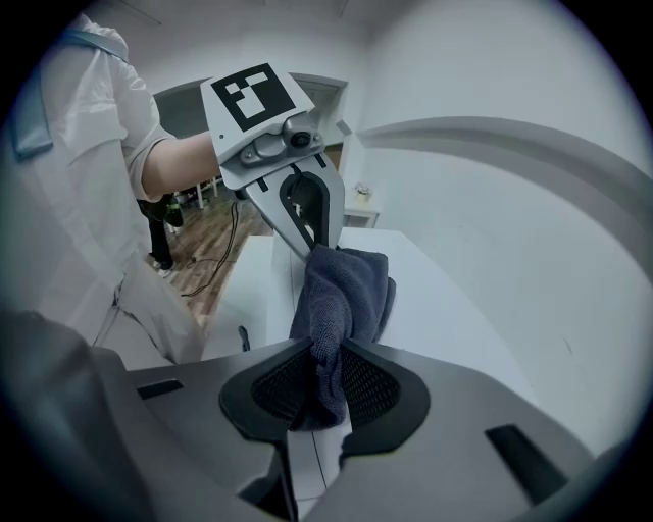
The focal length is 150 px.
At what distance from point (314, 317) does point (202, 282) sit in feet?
5.579

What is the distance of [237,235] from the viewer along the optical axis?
2.013 m

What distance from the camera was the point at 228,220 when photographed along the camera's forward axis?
2.317m

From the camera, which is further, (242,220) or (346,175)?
(242,220)

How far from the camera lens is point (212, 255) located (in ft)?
5.268

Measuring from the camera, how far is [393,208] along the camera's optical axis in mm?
1164

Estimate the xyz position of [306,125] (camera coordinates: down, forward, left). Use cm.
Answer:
(-11.7, 10.5, 1.7)

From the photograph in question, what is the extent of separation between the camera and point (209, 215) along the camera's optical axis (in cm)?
242.0

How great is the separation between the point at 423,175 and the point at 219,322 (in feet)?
4.115

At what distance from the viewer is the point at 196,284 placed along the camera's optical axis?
1.248 m

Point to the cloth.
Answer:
[342, 297]

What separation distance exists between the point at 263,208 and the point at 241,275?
1.473 feet

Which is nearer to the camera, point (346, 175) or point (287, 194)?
point (287, 194)

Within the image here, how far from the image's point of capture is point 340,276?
0.130 meters

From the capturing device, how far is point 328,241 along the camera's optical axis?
16.1cm

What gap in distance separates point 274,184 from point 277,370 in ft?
0.484

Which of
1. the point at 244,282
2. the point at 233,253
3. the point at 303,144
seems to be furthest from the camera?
the point at 233,253

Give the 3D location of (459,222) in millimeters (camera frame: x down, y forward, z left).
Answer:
(-204, 613, -658)
